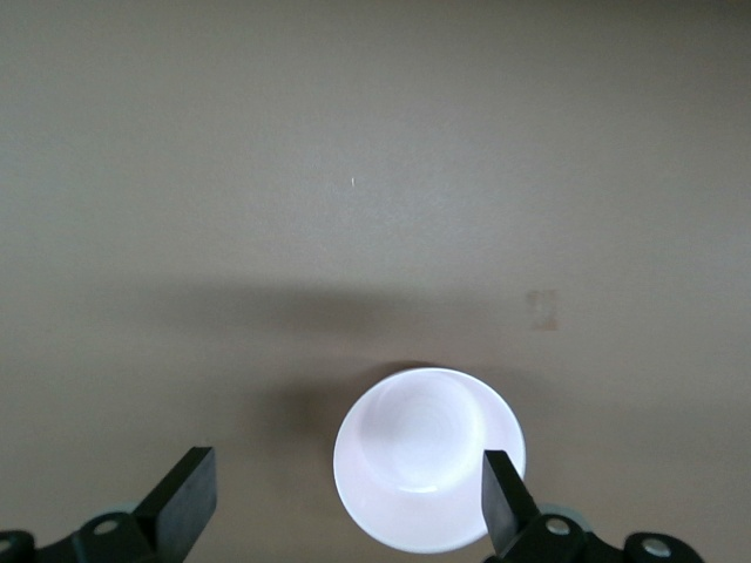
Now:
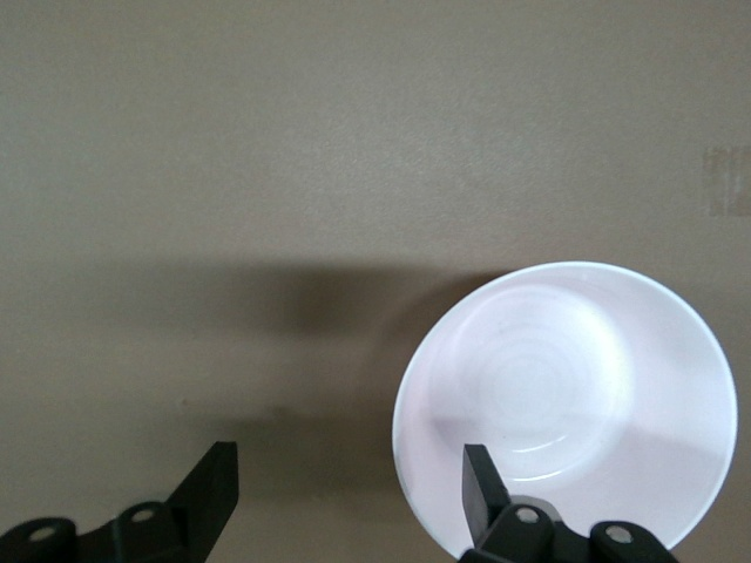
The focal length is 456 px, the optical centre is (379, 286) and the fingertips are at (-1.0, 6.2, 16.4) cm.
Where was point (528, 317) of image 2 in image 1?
[425, 390]
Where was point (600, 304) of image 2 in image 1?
[466, 387]
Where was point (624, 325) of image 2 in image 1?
[479, 401]
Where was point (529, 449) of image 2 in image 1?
[419, 471]
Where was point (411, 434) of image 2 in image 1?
[346, 449]
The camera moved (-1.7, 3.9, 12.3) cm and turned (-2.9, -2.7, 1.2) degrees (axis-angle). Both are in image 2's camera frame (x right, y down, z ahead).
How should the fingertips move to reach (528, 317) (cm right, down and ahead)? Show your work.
Match in image 1: (425, 390)
Lens distortion: small
Without the rotation = (425, 390) rotated by (2.9, 2.7, -1.2) degrees = (448, 365)
Parallax in x = 448 - 528 = -80 px
Pixels from centre = 448 - 379 = 69 px
Depth = (focal length * move right - pixels from centre * move ahead) / parallax = (456 * (-1.7) - 69 * 12.3) / (-80) = (-775.2 - 848.7) / (-80) = -1623.9 / (-80) = 20.3 cm
Right of the camera = (x - centre x) * depth / focal length = (528 - 379) * 20.3 / 456 = 6.6 cm
Down from the camera = (y - centre y) * depth / focal length = (317 - 286) * 20.3 / 456 = 1.4 cm
Offset = (right, down, depth) - fingertips = (6.6, 1.4, 20.3) - (-1.0, 6.2, 16.4) = (7.6, -4.8, 3.9) cm
Between the fingers? no
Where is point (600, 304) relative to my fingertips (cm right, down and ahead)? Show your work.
Match in image 1: (466, 387)
Lens distortion: small
Without the rotation = (466, 387) rotated by (2.9, 2.7, -1.2) degrees = (489, 362)
Parallax in x = 489 - 600 = -111 px
Pixels from centre = 489 - 379 = 110 px
Depth = (focal length * move right - pixels from centre * move ahead) / parallax = (456 * (-1.7) - 110 * 12.3) / (-111) = (-775.2 - 1353) / (-111) = -2128.2 / (-111) = 19.2 cm
Right of the camera = (x - centre x) * depth / focal length = (600 - 379) * 19.2 / 456 = 9.3 cm
Down from the camera = (y - centre y) * depth / focal length = (304 - 286) * 19.2 / 456 = 0.8 cm
Offset = (right, down, depth) - fingertips = (9.3, 0.8, 19.2) - (-1.0, 6.2, 16.4) = (10.3, -5.4, 2.8) cm
Between the fingers? no
